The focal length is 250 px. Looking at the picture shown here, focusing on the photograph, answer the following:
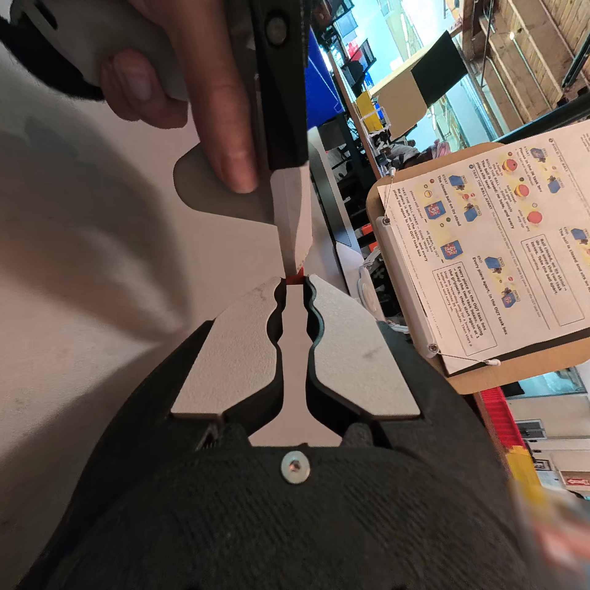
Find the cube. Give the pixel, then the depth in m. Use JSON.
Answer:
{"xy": [294, 279], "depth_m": 0.134}

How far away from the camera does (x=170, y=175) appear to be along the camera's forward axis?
7.87 inches

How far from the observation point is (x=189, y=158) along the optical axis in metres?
0.104

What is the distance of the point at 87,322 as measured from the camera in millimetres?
124

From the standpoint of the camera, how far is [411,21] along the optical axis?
4698 mm

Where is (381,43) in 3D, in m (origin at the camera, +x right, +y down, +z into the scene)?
(1.690, -4.907, 4.835)

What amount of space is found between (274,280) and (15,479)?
0.124 metres

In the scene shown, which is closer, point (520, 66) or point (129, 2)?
point (129, 2)

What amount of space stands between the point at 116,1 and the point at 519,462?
203.2 centimetres

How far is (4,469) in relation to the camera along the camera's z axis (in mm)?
90

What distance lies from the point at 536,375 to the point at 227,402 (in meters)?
0.445

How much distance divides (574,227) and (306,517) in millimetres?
518

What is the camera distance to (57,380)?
0.109m

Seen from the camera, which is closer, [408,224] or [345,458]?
[345,458]

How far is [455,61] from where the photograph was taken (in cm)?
136.5

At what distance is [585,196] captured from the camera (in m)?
0.358

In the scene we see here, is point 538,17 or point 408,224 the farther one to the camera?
point 538,17

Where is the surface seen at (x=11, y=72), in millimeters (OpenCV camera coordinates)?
(-153, -120, 133)
